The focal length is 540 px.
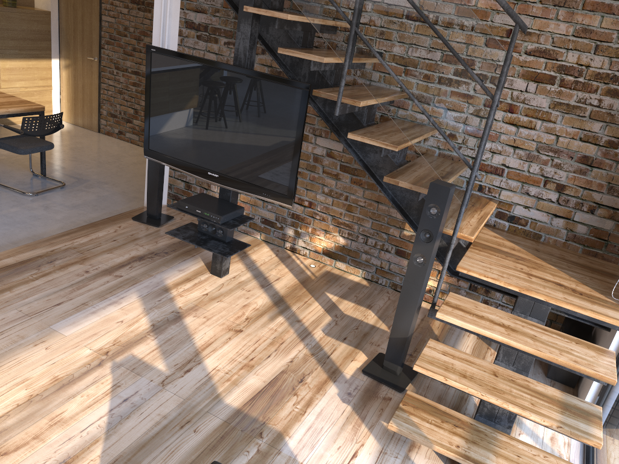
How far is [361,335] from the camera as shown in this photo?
354cm

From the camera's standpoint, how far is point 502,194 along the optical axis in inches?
143

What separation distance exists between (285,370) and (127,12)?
561cm

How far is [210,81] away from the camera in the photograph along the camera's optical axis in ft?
10.8

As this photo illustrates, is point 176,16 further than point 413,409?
Yes

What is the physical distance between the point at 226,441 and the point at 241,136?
1.79 m

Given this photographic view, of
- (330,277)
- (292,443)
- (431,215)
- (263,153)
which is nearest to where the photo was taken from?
(292,443)

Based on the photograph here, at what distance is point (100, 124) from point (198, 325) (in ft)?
17.2

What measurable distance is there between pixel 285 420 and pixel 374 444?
18.1 inches

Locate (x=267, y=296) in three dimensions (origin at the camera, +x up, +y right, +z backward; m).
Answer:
(-0.40, -0.30, -3.80)

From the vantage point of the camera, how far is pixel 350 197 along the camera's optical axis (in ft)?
13.6

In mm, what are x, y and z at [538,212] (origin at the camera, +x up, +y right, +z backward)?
(186, 1522, -3565)

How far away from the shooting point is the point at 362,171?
405cm

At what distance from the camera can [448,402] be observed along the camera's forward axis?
3.06 metres

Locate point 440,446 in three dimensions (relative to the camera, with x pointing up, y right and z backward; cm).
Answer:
(-94, 60, -245)

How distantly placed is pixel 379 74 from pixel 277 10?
3.69ft

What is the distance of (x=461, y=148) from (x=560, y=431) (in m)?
1.42

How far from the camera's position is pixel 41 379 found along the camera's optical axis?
2.67 m

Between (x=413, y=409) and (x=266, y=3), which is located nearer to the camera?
(x=413, y=409)

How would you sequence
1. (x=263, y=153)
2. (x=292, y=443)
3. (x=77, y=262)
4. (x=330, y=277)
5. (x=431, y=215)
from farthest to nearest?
(x=330, y=277), (x=77, y=262), (x=263, y=153), (x=431, y=215), (x=292, y=443)

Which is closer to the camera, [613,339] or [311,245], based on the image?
[613,339]

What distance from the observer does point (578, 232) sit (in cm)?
349

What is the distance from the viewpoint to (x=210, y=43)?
4.34 metres
